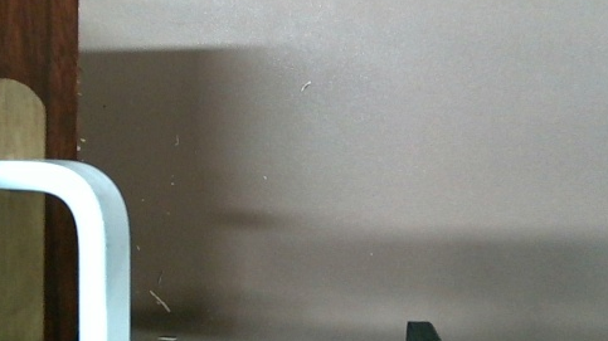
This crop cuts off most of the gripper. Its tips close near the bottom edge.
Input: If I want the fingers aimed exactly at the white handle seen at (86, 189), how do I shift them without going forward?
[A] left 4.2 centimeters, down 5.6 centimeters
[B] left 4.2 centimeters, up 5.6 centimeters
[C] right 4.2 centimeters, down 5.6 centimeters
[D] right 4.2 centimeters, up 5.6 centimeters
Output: B
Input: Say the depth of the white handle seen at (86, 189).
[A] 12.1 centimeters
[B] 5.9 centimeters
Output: A
